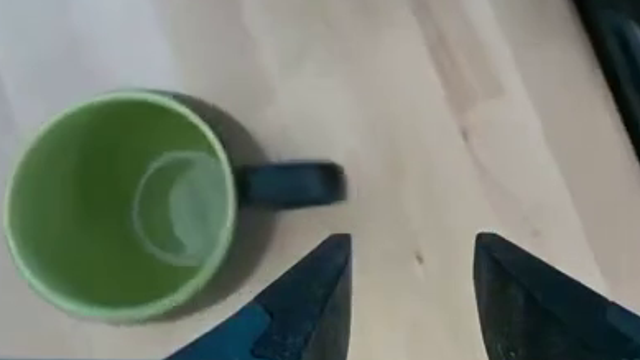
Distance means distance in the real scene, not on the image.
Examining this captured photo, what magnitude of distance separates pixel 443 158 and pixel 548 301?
233 mm

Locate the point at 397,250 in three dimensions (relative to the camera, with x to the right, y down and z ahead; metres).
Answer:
(0.044, 0.040, 0.299)

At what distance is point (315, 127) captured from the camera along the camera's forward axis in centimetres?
30.2

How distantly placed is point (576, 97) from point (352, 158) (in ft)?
0.45

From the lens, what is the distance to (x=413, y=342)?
0.30 metres

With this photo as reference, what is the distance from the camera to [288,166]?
0.28 metres

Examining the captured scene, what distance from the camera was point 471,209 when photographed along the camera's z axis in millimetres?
299

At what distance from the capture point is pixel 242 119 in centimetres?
30.3

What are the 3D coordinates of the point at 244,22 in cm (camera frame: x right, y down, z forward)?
(-4.3, -9.0, 30.5)

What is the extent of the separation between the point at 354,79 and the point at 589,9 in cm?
14.8

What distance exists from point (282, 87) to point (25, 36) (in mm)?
146

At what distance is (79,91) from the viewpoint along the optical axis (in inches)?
12.03

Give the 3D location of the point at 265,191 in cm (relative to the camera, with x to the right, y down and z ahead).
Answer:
(-2.8, 0.6, 28.4)

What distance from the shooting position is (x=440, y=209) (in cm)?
29.9

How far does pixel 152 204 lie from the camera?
30.1 cm

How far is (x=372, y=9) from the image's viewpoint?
11.99 inches

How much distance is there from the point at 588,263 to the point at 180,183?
0.775 feet

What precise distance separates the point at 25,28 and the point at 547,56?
299 millimetres
